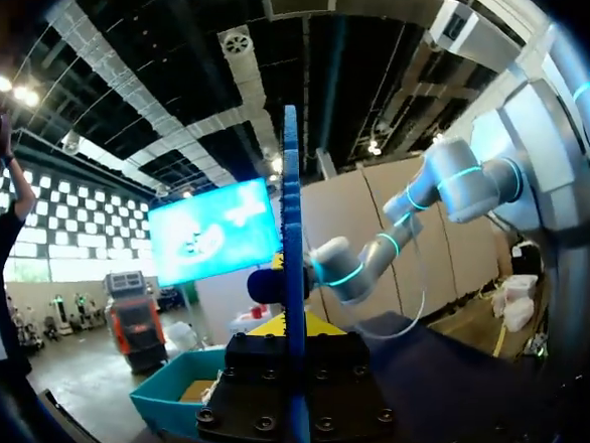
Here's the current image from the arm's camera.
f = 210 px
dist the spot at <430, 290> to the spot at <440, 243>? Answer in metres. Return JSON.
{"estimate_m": 0.57}
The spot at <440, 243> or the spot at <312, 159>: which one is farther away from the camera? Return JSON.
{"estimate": "spot at <312, 159>"}
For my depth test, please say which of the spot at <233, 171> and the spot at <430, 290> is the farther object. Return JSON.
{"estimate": "spot at <233, 171>"}
